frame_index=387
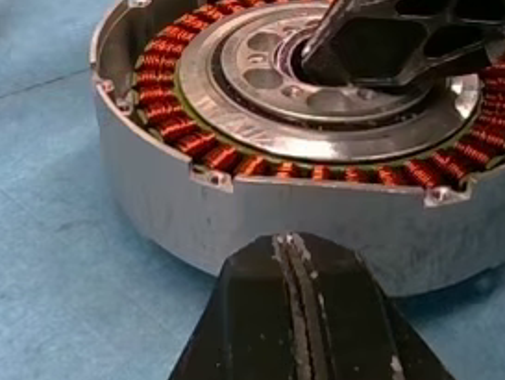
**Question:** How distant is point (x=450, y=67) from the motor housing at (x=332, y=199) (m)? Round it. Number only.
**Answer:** 0.04

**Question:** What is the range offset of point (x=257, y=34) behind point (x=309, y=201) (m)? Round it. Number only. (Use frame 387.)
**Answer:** 0.04

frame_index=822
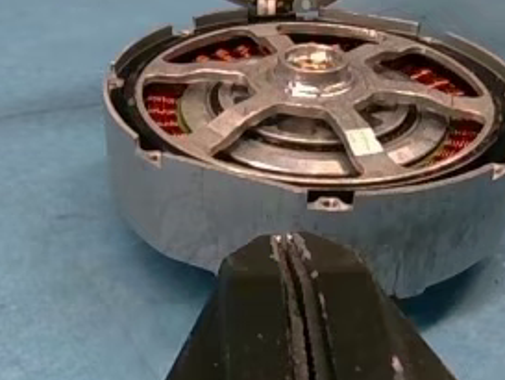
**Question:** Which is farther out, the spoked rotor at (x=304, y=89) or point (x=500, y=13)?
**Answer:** point (x=500, y=13)

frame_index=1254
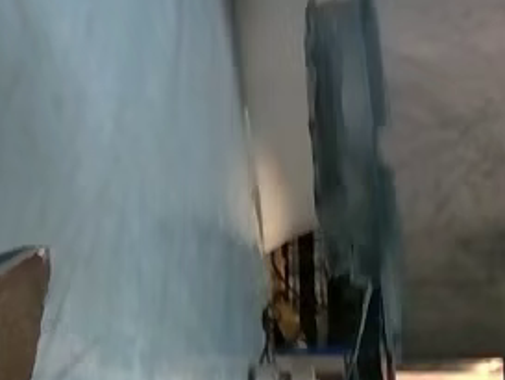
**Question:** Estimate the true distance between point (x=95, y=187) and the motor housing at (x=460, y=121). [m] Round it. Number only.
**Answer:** 0.17

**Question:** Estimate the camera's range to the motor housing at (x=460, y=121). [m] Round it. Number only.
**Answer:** 0.11

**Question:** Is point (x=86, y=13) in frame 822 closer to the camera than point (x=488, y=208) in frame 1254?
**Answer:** No.

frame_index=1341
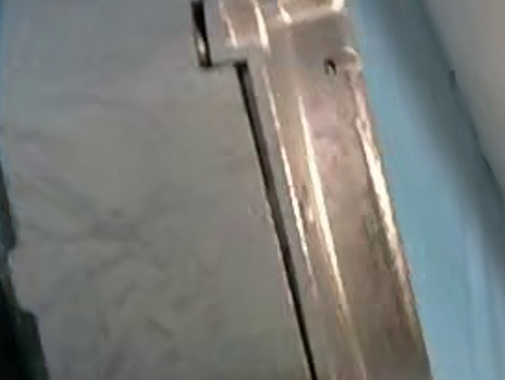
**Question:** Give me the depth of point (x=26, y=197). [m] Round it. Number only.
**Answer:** 0.08

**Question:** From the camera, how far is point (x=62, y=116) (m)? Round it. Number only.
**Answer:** 0.08

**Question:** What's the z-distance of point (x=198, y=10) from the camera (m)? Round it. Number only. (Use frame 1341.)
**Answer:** 0.08

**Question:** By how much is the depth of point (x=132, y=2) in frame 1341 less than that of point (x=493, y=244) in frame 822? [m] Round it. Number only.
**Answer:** 0.07

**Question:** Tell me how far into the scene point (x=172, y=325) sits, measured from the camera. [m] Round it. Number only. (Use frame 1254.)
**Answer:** 0.37

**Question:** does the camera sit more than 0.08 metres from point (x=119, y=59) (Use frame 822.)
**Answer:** Yes.

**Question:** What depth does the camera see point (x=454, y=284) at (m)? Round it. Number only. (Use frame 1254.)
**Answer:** 0.12

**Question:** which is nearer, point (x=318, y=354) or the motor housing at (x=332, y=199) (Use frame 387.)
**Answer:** point (x=318, y=354)

